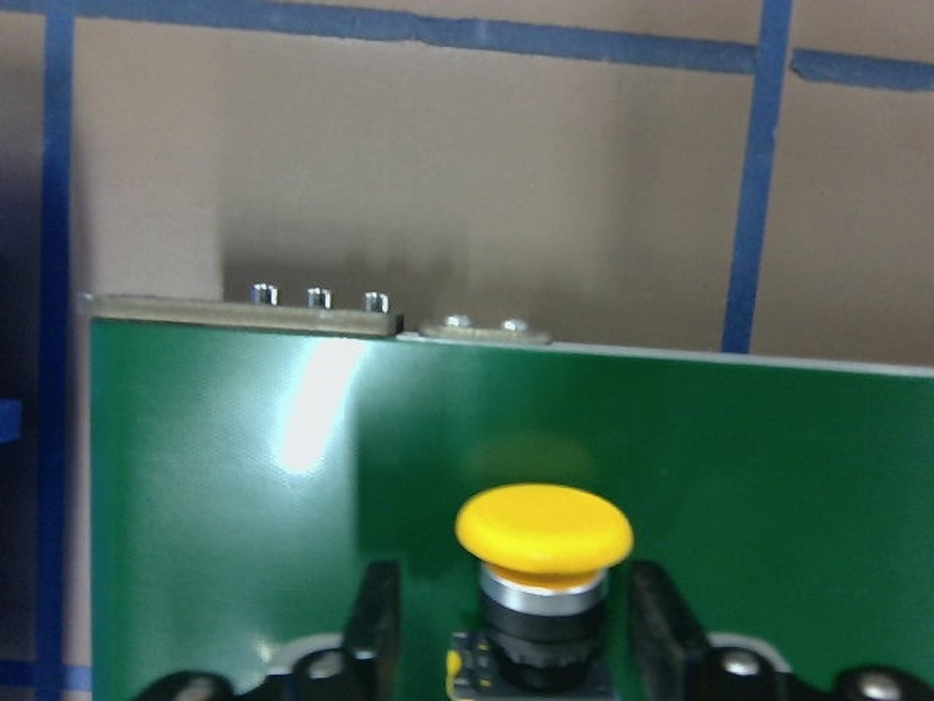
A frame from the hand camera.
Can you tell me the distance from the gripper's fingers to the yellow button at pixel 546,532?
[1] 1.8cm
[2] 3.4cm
[1]
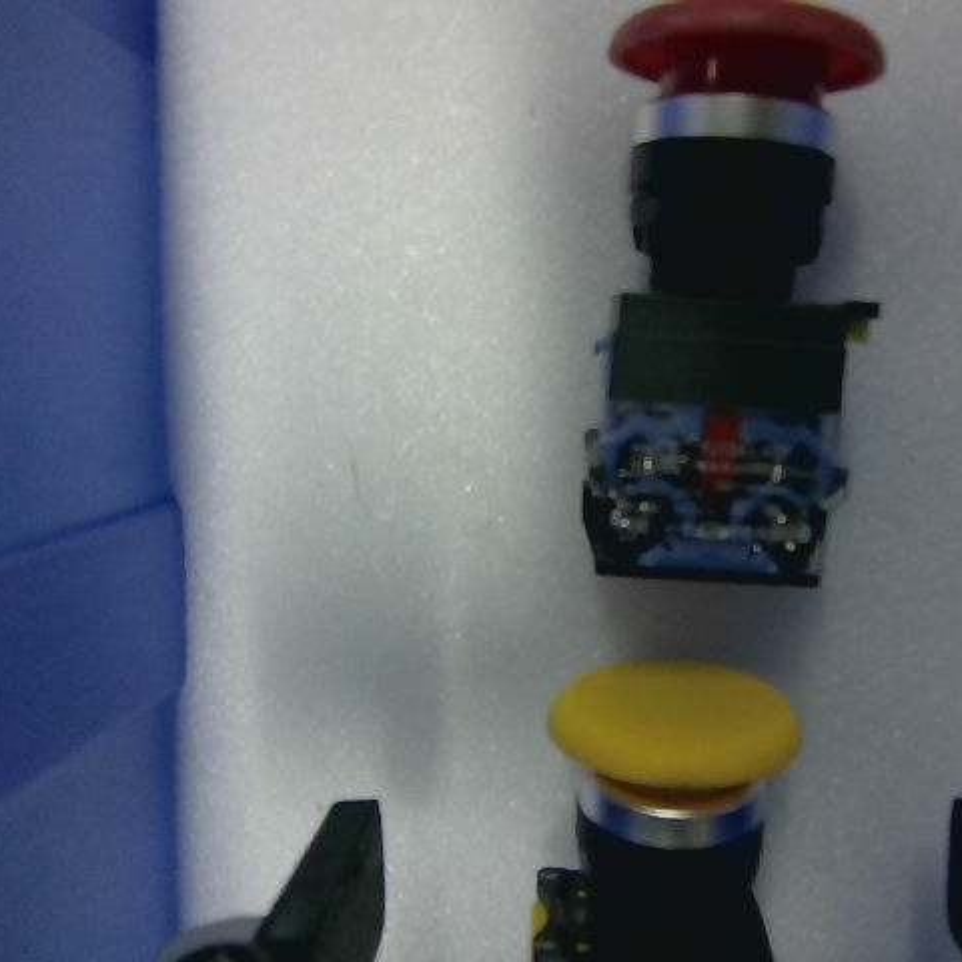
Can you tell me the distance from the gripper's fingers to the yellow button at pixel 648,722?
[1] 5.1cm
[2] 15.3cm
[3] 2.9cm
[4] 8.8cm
[3]
